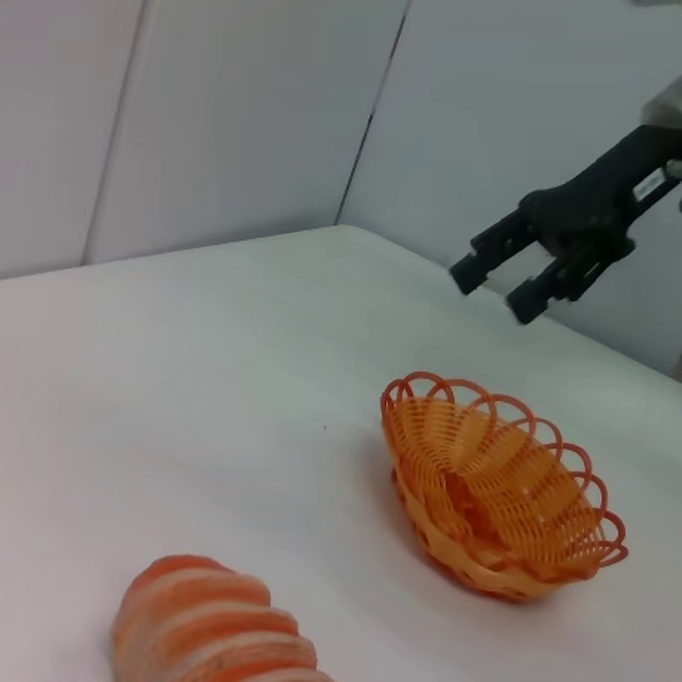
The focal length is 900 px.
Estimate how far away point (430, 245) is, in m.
0.951
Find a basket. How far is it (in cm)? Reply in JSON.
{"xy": [495, 482], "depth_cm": 48.8}
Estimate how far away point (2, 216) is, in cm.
54.5
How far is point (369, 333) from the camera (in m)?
0.691
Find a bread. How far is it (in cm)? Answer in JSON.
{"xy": [214, 629], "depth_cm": 30.1}
